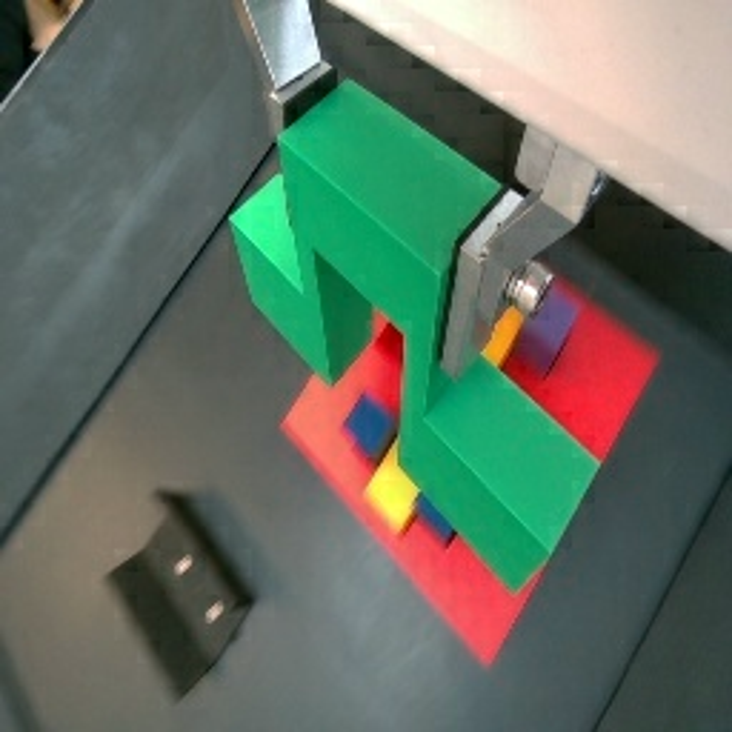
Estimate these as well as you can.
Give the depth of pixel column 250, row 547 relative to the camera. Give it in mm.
approximately 452 millimeters

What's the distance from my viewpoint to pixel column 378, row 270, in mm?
approximately 126 millimeters

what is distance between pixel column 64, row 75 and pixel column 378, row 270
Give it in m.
approximately 0.507 meters

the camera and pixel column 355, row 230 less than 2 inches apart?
no

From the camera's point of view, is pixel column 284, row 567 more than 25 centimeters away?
yes

